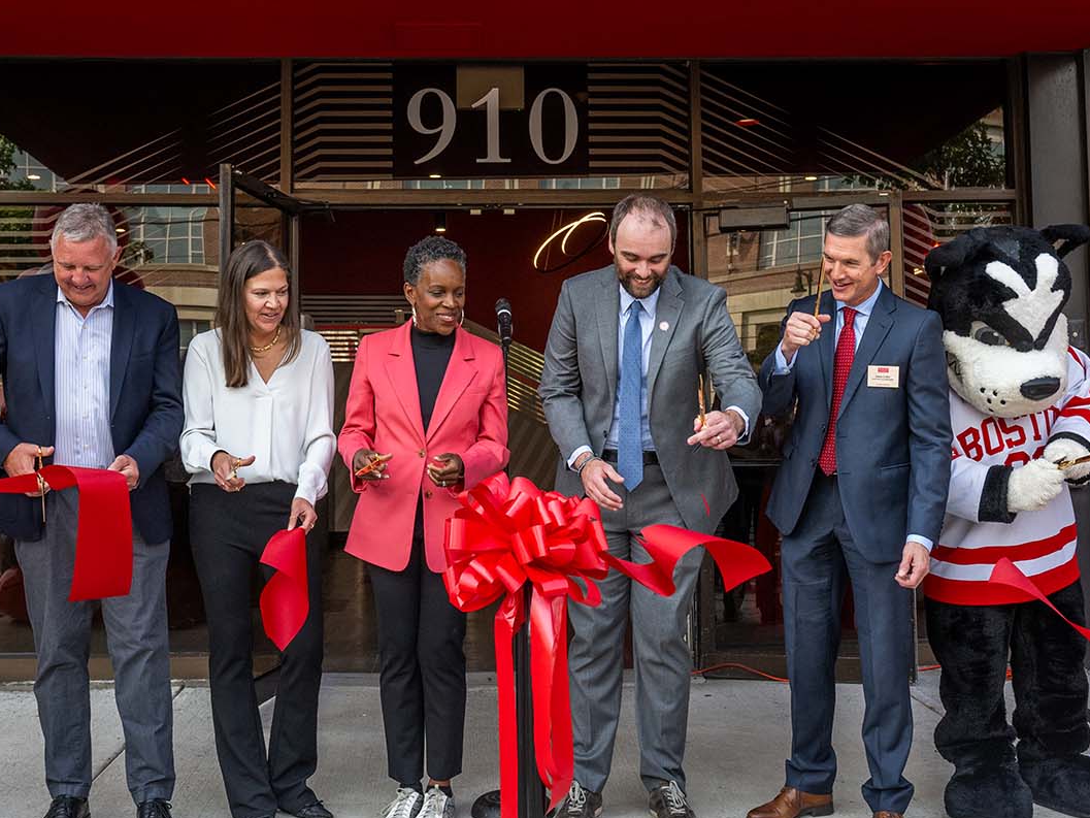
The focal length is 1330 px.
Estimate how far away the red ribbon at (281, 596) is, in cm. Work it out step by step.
Edges: (283, 528), (283, 651)
Actual size ≈ 37.3 cm
Size in the image = 651 − 528 = 123 px
Depth = focal length × actual size ÷ size in the image = 1330 × 37.3 ÷ 123 = 403.3 cm
